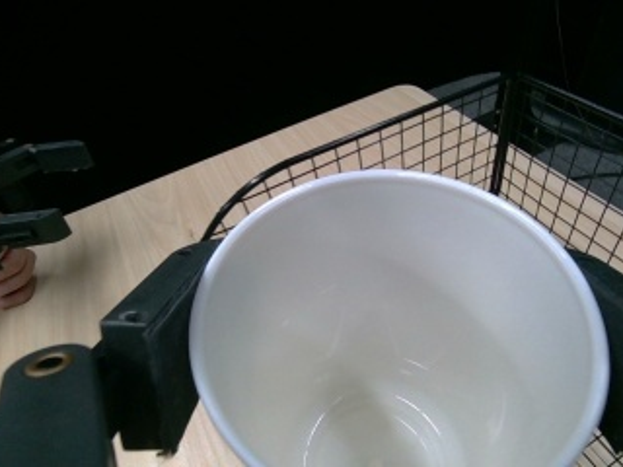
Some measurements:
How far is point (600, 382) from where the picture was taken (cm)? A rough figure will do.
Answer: Estimated at 6 centimeters.
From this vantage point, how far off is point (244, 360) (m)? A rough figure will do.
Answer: Close to 0.08 meters.
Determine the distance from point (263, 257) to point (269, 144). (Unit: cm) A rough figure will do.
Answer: Best guess: 45 centimeters.
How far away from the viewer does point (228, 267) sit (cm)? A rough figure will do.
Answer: Point (228, 267) sits about 8 centimeters away.
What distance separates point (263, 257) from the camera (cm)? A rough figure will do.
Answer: Around 9 centimeters.
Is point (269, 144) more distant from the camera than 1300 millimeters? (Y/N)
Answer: N
